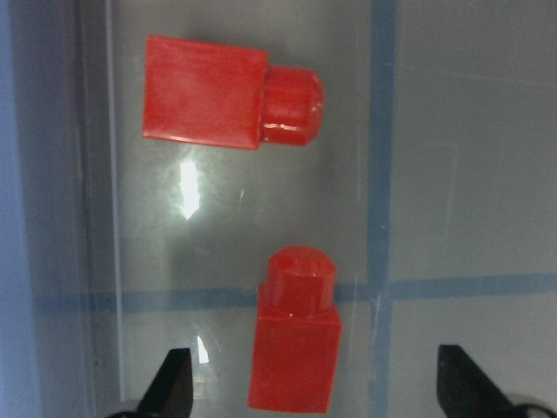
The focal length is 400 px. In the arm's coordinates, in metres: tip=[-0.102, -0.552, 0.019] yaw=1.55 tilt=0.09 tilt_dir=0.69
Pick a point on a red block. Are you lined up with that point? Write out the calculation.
Red block: pixel (293, 343)
Spot straight below the gripper: (312, 355)
Gap right in the image ≈ -0.008 m
Gap up in the image ≈ 0.012 m
Image right, in the arm's axes = (cos(yaw), sin(yaw)) = (cos(1.55), sin(1.55)) = (0.021, 1.000)
Image up, in the arm's axes = (-sin(yaw), cos(yaw)) = (-1.000, 0.021)
Move = gap right · image right + gap up · image up = -0.008 · (0.021, 1.000) + 0.012 · (-1.000, 0.021) = (-0.012, -0.008) m
Target = tip + move = (-0.102, -0.552) + (-0.012, -0.008) = (-0.114, -0.560) m
Length of the move = √((-0.012)² + (-0.008)²) = 0.014 m
Lined up (within 0.02 m)? 0.014 < 0.02, so yes
